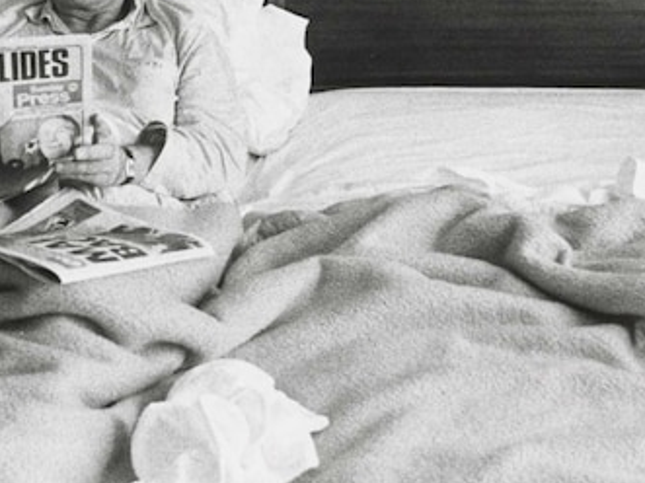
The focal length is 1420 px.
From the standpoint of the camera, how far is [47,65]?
185 centimetres

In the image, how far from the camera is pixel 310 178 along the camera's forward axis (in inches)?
91.8

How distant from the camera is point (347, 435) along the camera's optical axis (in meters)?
1.58

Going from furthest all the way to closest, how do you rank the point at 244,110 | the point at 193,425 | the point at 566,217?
the point at 244,110, the point at 566,217, the point at 193,425

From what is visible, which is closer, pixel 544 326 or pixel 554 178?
pixel 544 326

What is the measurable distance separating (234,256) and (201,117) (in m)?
0.36

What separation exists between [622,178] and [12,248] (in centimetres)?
101

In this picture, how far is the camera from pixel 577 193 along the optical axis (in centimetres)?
221

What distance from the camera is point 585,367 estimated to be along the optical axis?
1713mm

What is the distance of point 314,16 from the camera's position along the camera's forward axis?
268 cm

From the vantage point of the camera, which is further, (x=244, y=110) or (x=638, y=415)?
(x=244, y=110)

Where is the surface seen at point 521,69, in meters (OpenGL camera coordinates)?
(0.38, 0.33, -2.76)

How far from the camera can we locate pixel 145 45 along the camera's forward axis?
2274 mm

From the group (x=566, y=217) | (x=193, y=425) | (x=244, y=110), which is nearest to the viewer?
(x=193, y=425)

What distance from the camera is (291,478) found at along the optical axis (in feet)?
4.99

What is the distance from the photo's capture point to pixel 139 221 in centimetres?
187

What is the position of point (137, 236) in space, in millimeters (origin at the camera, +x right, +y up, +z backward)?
(-233, 6, -1774)

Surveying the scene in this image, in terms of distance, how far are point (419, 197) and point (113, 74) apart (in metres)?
0.57

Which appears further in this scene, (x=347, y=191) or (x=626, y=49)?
(x=626, y=49)

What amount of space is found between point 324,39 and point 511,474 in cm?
137

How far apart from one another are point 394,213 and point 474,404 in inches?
15.5

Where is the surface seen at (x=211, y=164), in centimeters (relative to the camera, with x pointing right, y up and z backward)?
(-17, 12, -221)

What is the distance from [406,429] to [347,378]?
5.3 inches
